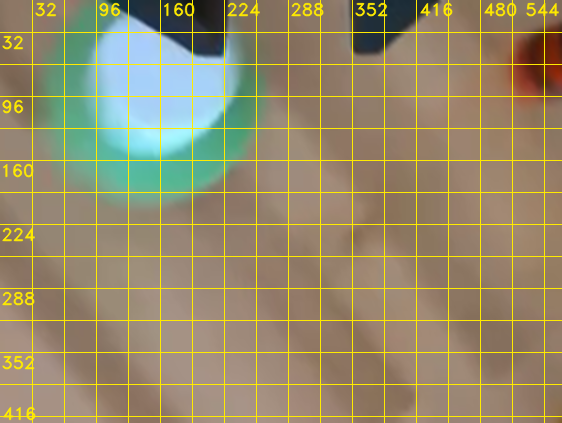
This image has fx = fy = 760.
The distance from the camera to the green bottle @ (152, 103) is 15 cm.
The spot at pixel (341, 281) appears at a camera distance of 32 cm.
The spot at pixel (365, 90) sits 33 cm from the camera.
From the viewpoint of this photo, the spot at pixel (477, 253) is 34 cm away.
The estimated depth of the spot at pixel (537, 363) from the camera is 34 cm.
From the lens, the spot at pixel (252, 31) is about 32 cm away.
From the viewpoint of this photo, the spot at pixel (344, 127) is 32 cm away.
